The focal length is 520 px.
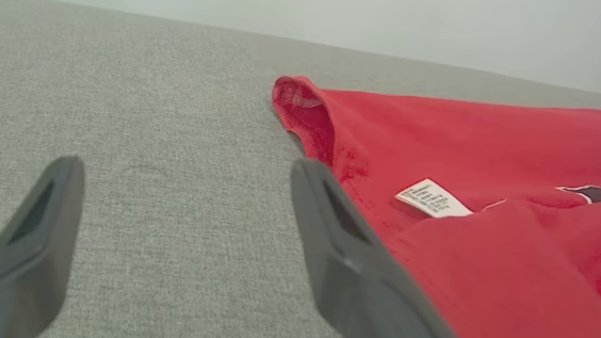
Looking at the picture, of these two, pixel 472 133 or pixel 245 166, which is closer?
pixel 245 166

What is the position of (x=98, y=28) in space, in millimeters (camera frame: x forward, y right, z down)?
(366, -153, -109)

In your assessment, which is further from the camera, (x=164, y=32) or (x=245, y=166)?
(x=164, y=32)

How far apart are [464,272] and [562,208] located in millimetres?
110

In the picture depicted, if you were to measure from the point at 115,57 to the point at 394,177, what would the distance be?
0.196m

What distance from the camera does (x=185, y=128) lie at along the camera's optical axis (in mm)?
287

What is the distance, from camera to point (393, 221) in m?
0.278

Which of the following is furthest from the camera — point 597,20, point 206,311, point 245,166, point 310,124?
point 597,20

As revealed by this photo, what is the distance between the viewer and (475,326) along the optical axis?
0.212 m

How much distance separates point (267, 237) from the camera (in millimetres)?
244

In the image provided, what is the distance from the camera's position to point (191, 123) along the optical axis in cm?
29.2

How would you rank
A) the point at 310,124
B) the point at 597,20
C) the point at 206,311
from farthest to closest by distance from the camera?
the point at 597,20 → the point at 310,124 → the point at 206,311

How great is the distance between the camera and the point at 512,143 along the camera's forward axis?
0.353 m

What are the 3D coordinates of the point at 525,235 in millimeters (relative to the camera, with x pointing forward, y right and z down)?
(266, 100, 30)

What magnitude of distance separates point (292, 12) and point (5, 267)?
0.633 m

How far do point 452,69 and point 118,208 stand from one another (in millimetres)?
405

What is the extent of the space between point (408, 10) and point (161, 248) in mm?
582

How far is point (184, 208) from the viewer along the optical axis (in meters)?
0.238

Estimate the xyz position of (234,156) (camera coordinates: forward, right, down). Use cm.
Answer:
(28.1, -3.6, -0.7)

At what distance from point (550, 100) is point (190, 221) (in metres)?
0.423

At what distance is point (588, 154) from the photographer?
37.1cm

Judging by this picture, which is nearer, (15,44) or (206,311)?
(206,311)

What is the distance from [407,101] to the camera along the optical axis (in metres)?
0.363
